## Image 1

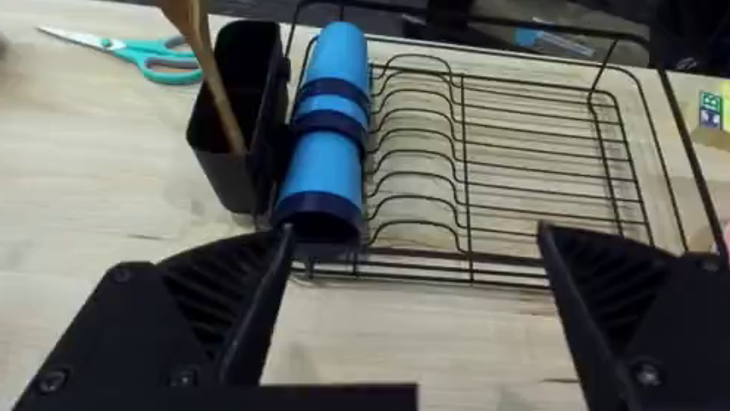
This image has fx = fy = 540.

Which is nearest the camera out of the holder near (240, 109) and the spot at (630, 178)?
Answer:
The holder near (240, 109).
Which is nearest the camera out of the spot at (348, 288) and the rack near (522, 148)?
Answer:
The spot at (348, 288).
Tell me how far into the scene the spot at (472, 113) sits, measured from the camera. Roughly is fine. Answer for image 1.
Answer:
25 in.
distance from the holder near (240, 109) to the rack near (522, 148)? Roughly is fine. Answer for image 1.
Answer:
12 in.
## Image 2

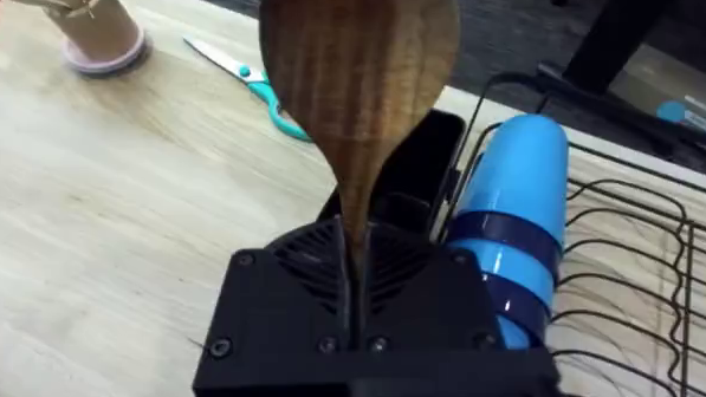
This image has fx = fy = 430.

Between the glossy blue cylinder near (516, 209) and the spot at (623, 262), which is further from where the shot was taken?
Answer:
The spot at (623, 262).
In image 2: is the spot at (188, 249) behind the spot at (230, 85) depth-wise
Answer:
No.
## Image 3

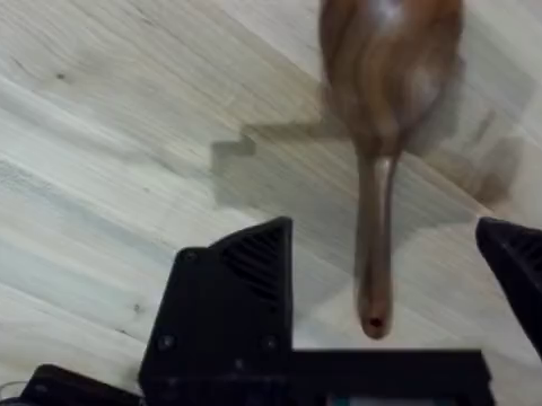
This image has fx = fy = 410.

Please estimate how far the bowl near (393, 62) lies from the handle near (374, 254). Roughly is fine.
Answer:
5 in.
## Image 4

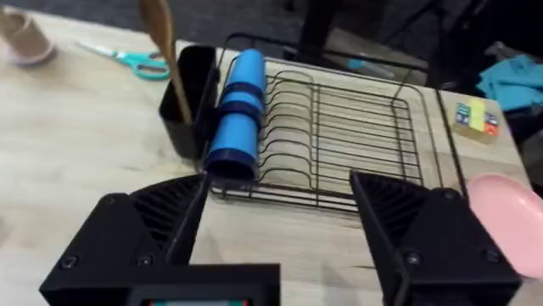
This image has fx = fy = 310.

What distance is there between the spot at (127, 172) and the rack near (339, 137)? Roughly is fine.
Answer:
15 in.
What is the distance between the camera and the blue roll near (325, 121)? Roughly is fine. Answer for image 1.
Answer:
19 in.
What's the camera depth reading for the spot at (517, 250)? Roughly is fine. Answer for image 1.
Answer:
21 in.
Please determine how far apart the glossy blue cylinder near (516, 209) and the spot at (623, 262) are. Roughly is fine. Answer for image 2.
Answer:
6 in.
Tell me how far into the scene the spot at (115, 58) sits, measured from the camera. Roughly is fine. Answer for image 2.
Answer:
16 in.
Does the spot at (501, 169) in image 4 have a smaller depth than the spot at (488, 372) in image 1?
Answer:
No.
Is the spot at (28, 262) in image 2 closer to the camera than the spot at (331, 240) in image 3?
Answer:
No.
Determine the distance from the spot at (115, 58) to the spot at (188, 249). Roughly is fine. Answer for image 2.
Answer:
9 in.
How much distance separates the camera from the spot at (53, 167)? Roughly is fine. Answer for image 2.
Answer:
15 in.
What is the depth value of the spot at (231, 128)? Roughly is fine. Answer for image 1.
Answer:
18 in.
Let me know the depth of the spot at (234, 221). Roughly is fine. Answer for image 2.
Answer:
14 in.
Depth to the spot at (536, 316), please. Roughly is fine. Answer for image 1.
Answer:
20 in.
